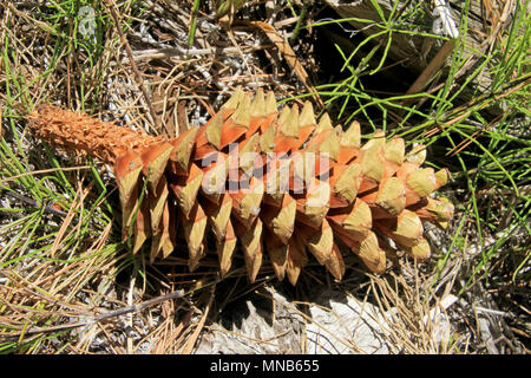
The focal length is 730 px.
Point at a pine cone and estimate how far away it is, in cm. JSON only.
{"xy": [263, 186], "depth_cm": 45.8}
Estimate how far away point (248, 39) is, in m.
0.567
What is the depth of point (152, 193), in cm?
46.3
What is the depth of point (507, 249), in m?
0.584
